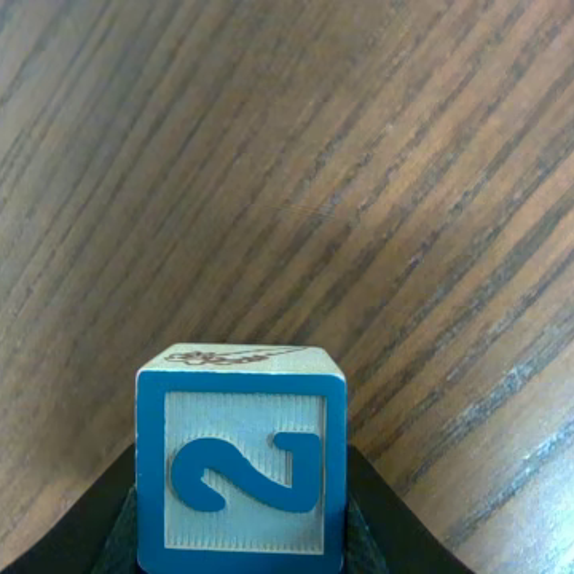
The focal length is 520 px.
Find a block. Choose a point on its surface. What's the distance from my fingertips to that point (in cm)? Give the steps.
Where the fingertips would meet: at (230, 470), depth ≈ 9.5 cm
Block: at (241, 404), depth ≈ 7.2 cm
Forward = object depth - fingertip depth = 7.2 - 9.5 = -2.3 cm
Right of the fingertips ≈ 0.2 cm
Down from the fingertips ≈ -1.8 cm
Total distance = √(forward² + right² + down²) = √((-2.3)² + 0.2² + (-1.8)²) = 2.9 cm
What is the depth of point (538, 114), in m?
0.089
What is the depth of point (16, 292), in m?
0.126
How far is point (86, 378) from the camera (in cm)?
11.9
